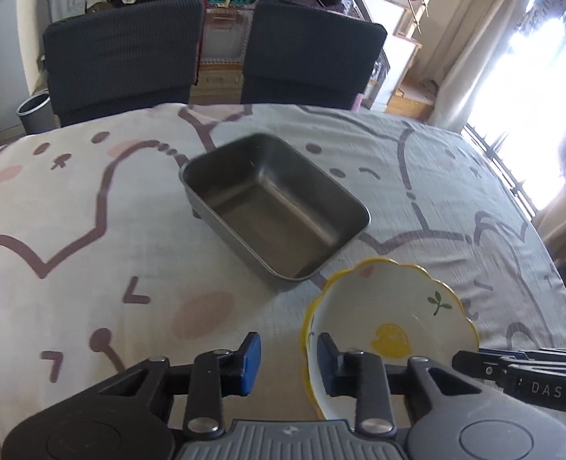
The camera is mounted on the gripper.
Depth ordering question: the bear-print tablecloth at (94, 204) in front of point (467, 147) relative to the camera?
Yep

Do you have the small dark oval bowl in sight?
Nope

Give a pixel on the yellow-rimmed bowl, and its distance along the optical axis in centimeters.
(389, 319), 21 centimeters

